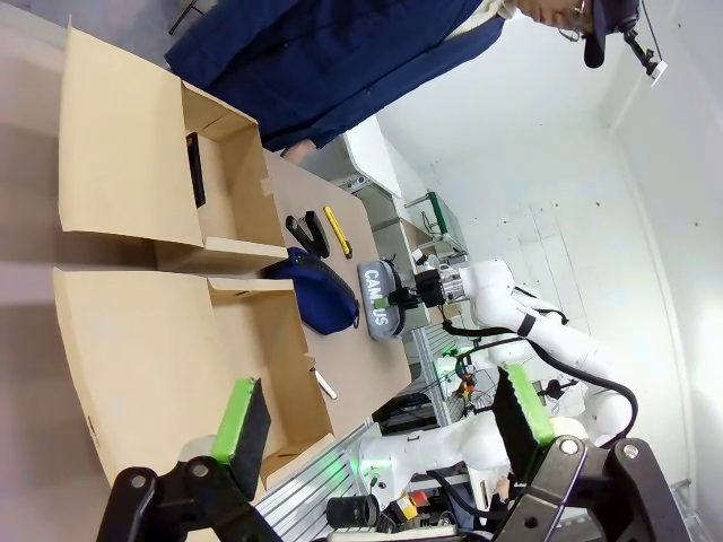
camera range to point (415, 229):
2.31 m
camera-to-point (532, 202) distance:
3.28 m
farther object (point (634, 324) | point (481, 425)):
Point (634, 324)
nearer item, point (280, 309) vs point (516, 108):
Point (280, 309)
